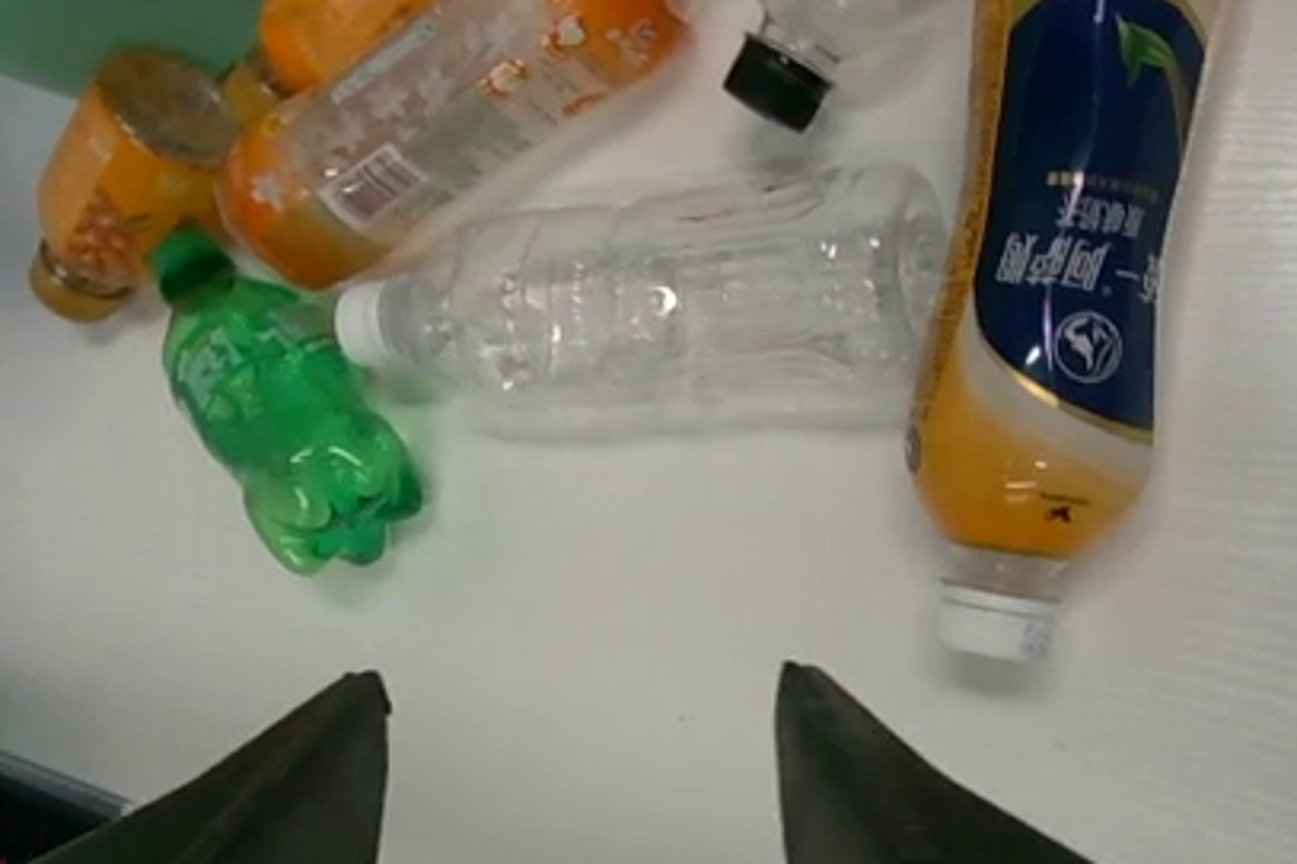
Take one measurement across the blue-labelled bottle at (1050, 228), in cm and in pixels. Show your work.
Real size ~ 5.1 cm
Endpoints: (961, 215), (1166, 245)
Size in the image = sqrt((1166 - 961)**2 + (245 - 215)**2) = 207 px
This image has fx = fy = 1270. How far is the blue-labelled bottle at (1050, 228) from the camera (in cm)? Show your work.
Distance from the camera = focal length * real size / size in the image = 1270 * 5.1 / 207 = 31.3 cm
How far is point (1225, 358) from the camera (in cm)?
34.2
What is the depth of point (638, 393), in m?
0.424
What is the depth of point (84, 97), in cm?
47.6
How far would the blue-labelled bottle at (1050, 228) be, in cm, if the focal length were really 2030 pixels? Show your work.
Distance from the camera = focal length * real size / size in the image = 2030 * 5.1 / 207 = 50.0 cm
